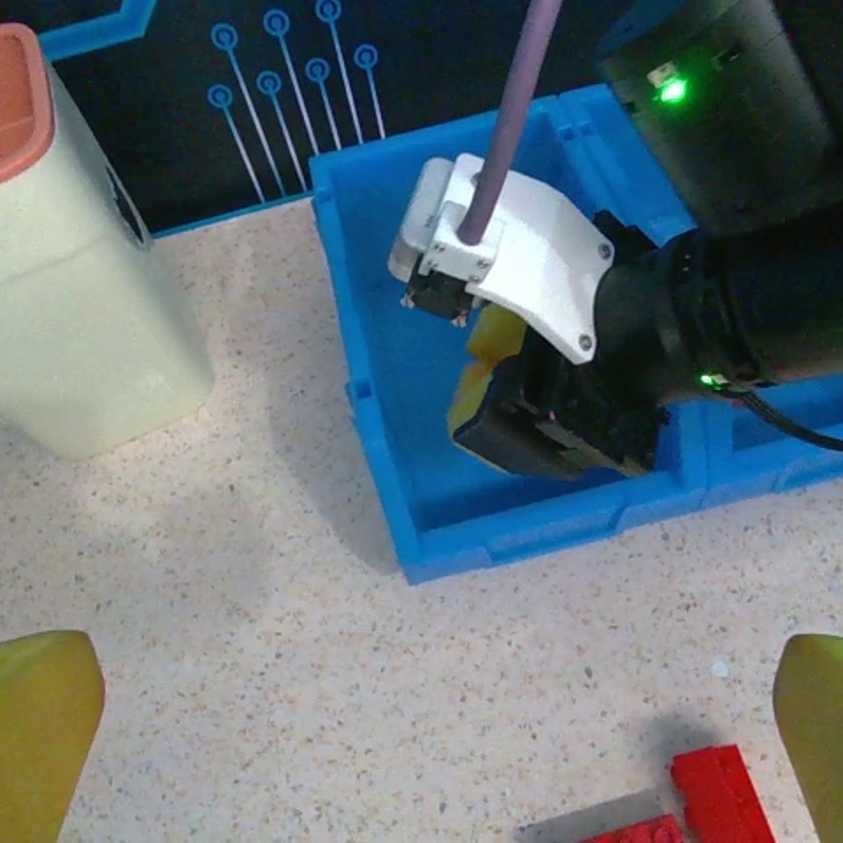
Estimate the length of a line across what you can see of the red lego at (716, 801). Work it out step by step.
Actual span ≈ 3.1 cm
Opposite edges: (686, 812), (754, 789)
Apparent span = √((754 − 686)² + (812 − 789)²) = 72 px
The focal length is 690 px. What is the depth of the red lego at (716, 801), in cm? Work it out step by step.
Distance from the camera = focal length × actual span / apparent span = 690 × 3.1 / 72 = 29.7 cm
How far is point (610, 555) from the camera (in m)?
0.370
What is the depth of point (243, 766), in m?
0.340
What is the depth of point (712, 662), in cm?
33.5
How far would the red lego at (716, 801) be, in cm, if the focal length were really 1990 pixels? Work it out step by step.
Distance from the camera = focal length × actual span / apparent span = 1990 × 3.1 / 72 = 85.7 cm
